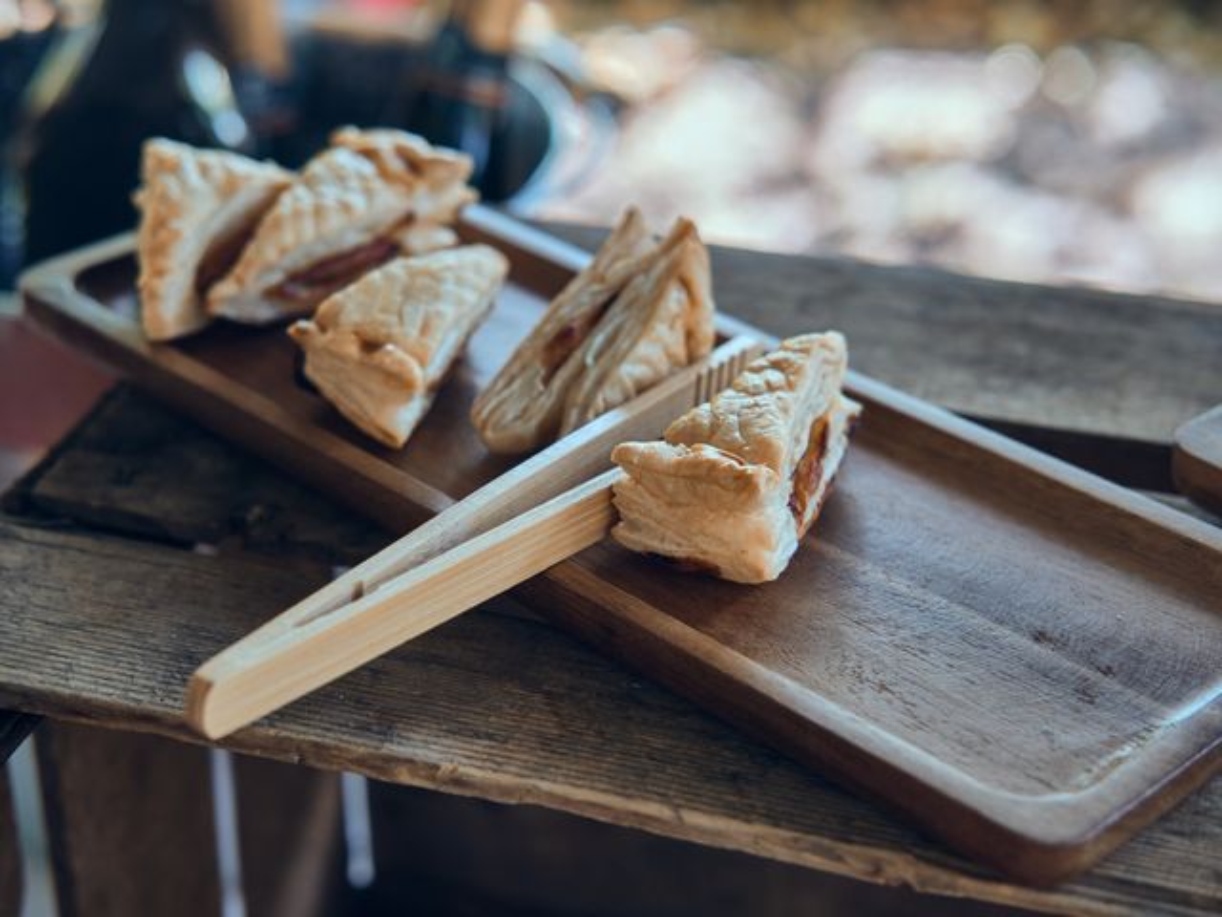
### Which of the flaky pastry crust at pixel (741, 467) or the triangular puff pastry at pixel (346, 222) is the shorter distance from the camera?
flaky pastry crust

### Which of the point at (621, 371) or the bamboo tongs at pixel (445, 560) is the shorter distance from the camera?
bamboo tongs at pixel (445, 560)

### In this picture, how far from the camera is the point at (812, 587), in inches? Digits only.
24.0

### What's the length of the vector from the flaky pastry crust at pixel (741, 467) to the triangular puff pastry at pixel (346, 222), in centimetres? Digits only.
20.6

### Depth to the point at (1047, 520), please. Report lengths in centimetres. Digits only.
64.6

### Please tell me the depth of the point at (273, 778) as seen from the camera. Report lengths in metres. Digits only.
0.903

